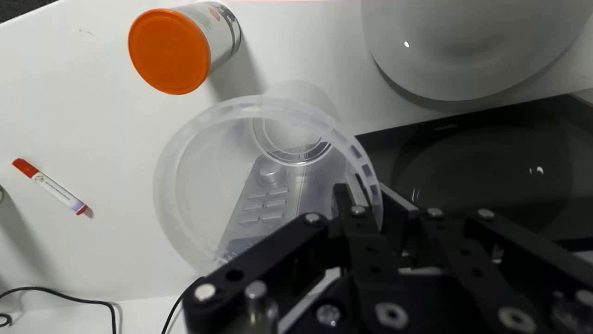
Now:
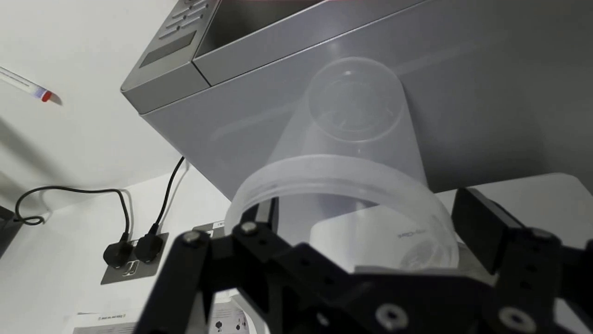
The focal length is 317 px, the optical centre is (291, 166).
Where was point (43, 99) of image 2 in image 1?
[78, 213]
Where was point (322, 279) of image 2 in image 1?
on the gripper
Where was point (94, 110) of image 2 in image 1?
[122, 227]
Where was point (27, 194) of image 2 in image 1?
[11, 292]
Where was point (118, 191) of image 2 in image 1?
[110, 305]
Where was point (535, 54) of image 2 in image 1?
out of view
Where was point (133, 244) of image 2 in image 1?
out of view
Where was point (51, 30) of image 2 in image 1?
[115, 160]
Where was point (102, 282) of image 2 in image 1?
out of view
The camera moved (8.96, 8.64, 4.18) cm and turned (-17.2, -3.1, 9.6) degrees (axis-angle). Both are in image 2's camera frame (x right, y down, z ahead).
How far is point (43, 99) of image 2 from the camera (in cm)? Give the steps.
Same point in image 1: (78, 213)
Lens distortion: small
Corrected for the turn = (78, 213) rotated by (17.2, 3.1, -9.6) degrees = (107, 150)
Shift in x = 107 - 43 = 64 px
Pixels from centre = 107 - 291 = -184 px
Depth = (focal length × move right - pixels from centre × move ahead) / shift = (317 × 8.96 - (-184) × 4.18) / 64 = (2840.32 - (-769.12)) / 64 = 3609.44 / 64 = 56.4 cm
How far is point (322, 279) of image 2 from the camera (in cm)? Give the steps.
Same point in image 1: it moves with the camera, so can't triangulate
Depth by eye ≈ 8.6 cm
